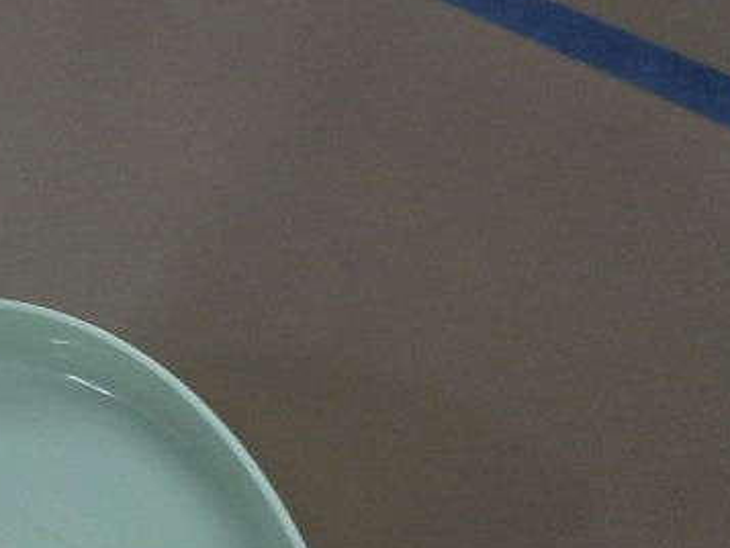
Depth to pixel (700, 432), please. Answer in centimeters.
It's roughly 18.3 centimeters from the lens.
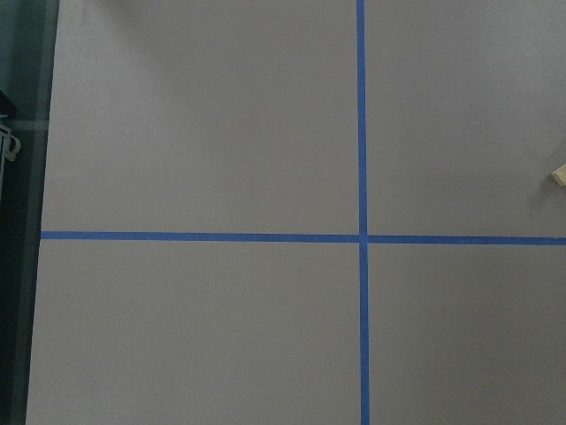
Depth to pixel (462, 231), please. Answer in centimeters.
It's roughly 50.0 centimeters from the lens.
